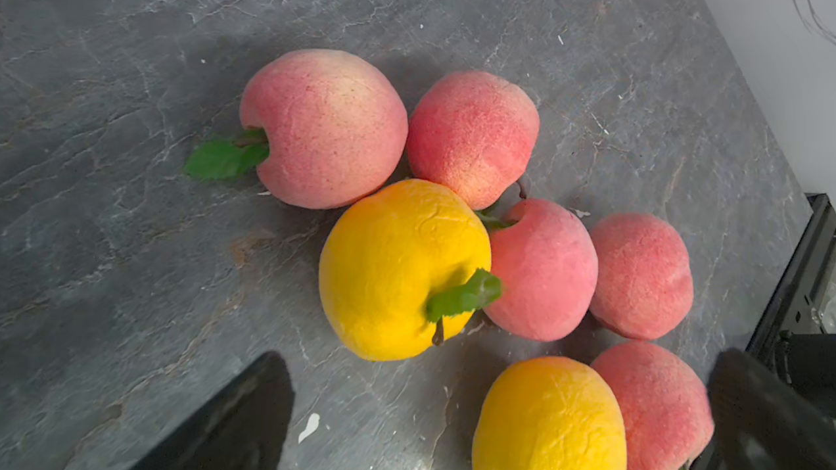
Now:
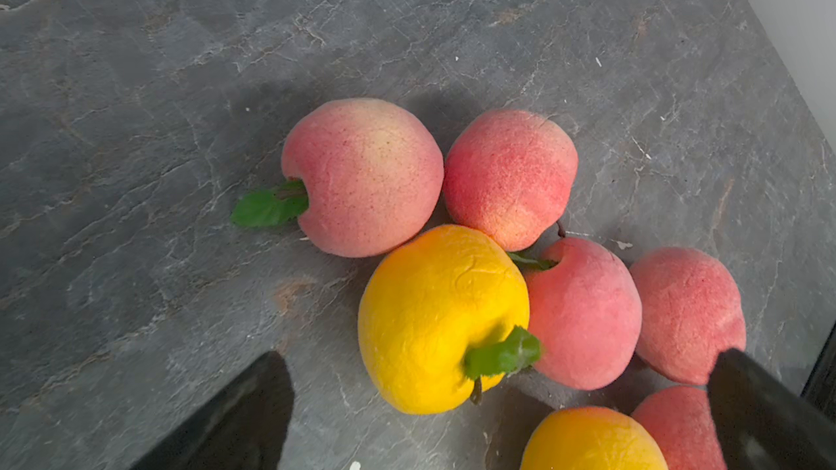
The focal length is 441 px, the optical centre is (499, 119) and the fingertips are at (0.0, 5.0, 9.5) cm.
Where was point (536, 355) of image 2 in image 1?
[497, 295]
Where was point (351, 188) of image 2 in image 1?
[314, 132]
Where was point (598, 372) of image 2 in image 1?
[556, 322]
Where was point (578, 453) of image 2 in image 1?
[536, 395]
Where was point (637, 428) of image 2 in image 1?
[591, 372]
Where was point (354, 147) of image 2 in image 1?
[317, 92]
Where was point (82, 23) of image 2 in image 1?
out of view
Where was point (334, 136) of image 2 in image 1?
[296, 81]
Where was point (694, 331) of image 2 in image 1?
[646, 287]
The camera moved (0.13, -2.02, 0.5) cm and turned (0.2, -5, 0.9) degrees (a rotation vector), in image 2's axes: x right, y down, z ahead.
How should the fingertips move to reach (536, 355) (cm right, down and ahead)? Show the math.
Same point in image 1: (497, 295)
Lens distortion: small
Corrected for the turn = (497, 295) rotated by (-0.2, 5, -0.9) degrees = (538, 297)
Parallax in y = 297 − 355 = -58 px
Pixels from centre = 297 − 119 = 178 px
Depth = (focal length × move down − pixels from centre × move ahead) ÷ parallax = (441 × (-2.02) − 178 × 0.5) ÷ (-58) = (-890.82 − 89) ÷ (-58) = -979.82 ÷ (-58) = 16.9 cm
Right of the camera ≈ 1.4 cm
Down from the camera ≈ 8.5 cm
Offset = (right, down, depth) − fingertips = (1.4, 8.5, 16.9) − (0.0, 5.0, 9.5) = (1.4, 3.5, 7.4) cm
Between the fingers? no
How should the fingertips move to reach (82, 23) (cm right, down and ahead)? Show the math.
Same point in image 1: out of view, so can't triangulate
Estimated depth ≈ 21.3 cm
Right of the camera ≈ -20.2 cm
Down from the camera ≈ -4.4 cm
Offset = (right, down, depth) − fingertips = (-20.2, -4.4, 21.3) − (0.0, 5.0, 9.5) = (-20.2, -9.4, 11.8) cm
Between the fingers? no
